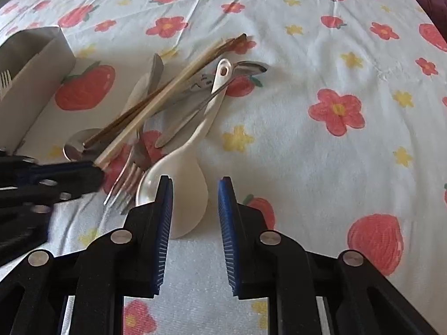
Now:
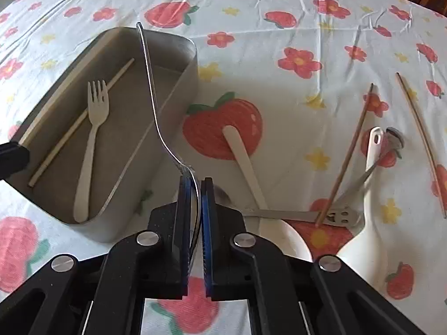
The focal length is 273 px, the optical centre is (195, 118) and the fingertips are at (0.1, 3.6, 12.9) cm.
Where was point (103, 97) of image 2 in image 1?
[8, 83]
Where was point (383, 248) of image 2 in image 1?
[210, 176]
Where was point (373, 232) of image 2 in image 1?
[184, 157]
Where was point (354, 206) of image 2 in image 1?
[186, 136]
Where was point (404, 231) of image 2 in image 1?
[256, 159]
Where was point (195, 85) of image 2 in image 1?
[70, 63]
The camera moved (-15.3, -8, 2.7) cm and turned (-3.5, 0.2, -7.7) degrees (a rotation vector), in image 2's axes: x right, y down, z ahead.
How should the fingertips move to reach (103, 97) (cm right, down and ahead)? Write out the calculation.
Same point in image 1: (8, 83)
Lens distortion: too large to triangulate
Estimated depth: about 28.2 cm
Right of the camera: about -9.9 cm
Down from the camera: about -2.3 cm
Offset = (right, down, depth) - fingertips = (-9.9, -2.3, 28.2) - (0.1, 3.6, 12.9) = (-10.0, -5.9, 15.3) cm
Between the fingers? no
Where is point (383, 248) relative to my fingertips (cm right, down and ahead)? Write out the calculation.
Same point in image 1: (210, 176)
Lens distortion: too large to triangulate
Estimated depth: about 16.4 cm
Right of the camera: about 15.3 cm
Down from the camera: about 10.6 cm
Offset = (right, down, depth) - fingertips = (15.3, 10.6, 16.4) - (0.1, 3.6, 12.9) = (15.2, 7.0, 3.5) cm
Between the fingers? no
